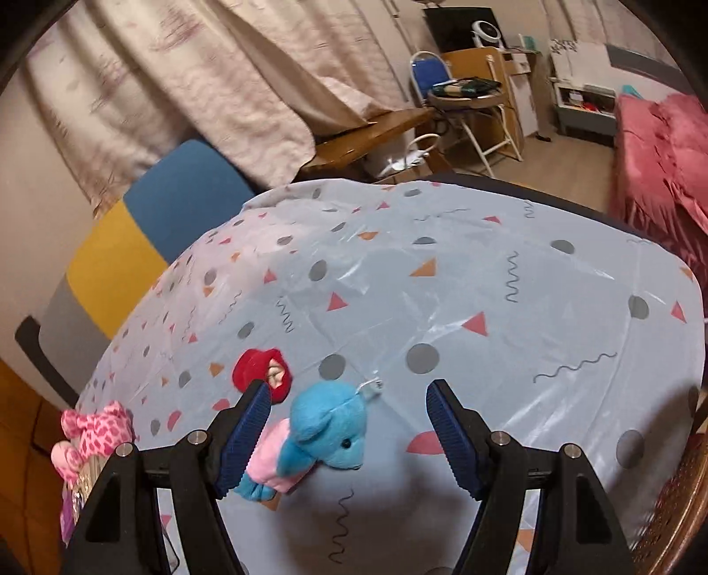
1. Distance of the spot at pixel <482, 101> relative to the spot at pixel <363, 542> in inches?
Approximately 60.8 inches.
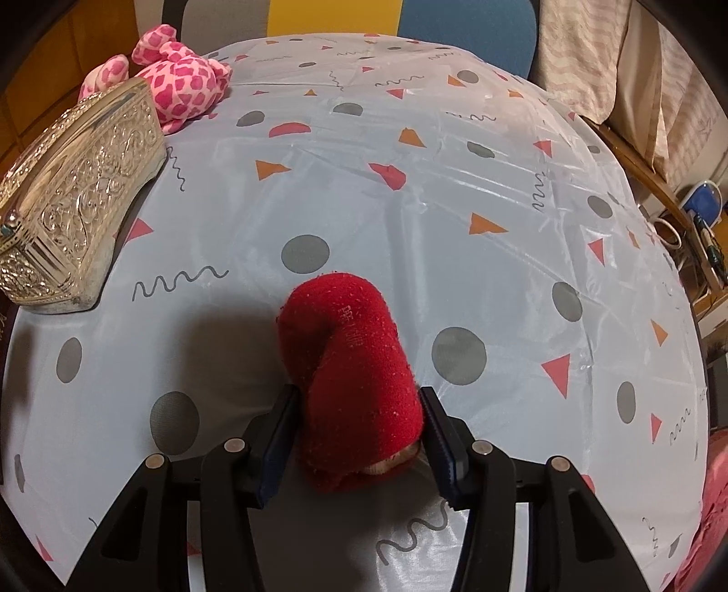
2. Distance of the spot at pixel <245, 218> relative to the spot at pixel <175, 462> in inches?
Approximately 5.6 inches.
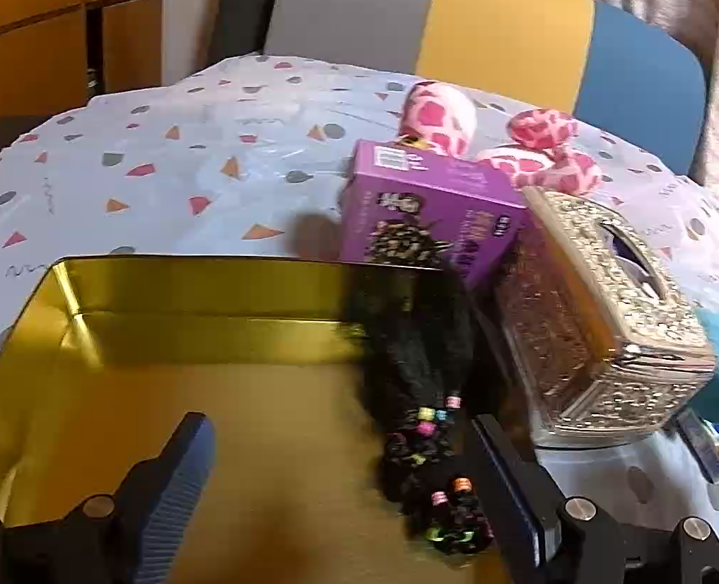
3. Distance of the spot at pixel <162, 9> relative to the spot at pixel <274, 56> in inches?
Approximately 25.2 inches.
